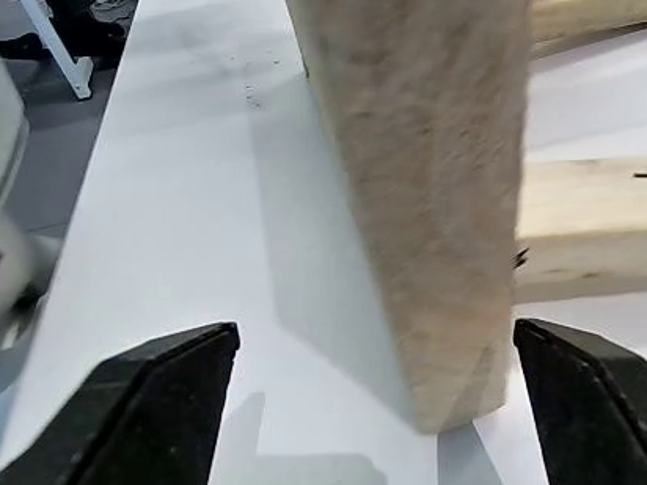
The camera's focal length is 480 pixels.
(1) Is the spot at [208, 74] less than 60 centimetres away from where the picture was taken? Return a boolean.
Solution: true
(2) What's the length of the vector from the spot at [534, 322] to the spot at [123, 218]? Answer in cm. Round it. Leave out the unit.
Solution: 19
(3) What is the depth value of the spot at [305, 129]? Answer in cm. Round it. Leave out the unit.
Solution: 25
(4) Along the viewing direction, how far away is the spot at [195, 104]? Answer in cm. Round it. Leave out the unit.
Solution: 29
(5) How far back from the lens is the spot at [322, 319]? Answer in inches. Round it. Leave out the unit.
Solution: 6
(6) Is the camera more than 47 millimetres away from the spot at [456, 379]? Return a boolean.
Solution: true
